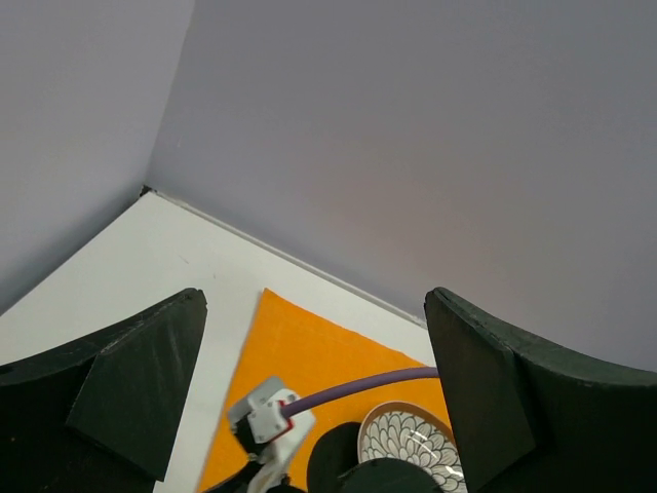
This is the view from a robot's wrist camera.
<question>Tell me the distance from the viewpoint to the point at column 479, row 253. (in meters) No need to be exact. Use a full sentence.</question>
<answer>The point at column 479, row 253 lies at roughly 0.78 m from the camera.</answer>
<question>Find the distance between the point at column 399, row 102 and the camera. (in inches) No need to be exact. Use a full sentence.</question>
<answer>The distance between the lens and the point at column 399, row 102 is 25 in.</answer>
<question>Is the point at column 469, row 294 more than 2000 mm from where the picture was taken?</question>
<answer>No</answer>
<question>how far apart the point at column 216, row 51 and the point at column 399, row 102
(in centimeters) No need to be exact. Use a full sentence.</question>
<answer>The point at column 216, row 51 and the point at column 399, row 102 sit about 30 cm from each other.</answer>
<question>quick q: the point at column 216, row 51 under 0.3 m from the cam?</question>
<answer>No</answer>
